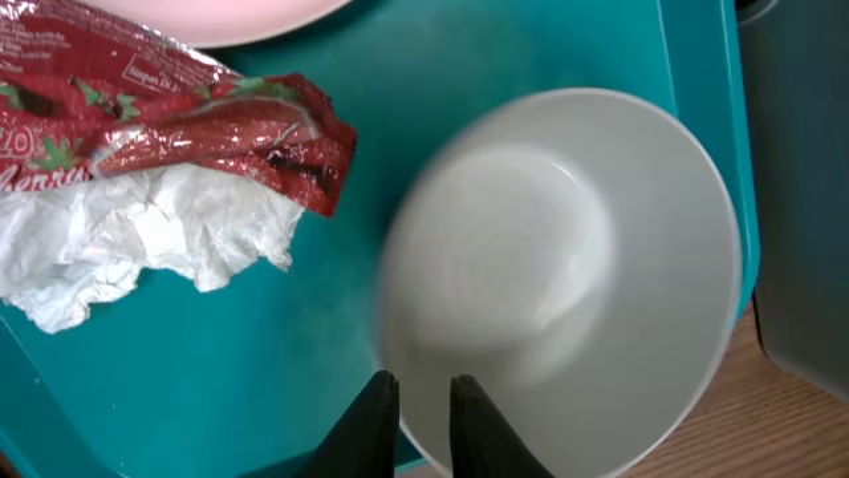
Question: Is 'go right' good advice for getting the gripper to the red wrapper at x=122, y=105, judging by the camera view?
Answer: no

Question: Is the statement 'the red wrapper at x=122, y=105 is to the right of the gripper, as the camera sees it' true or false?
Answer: false

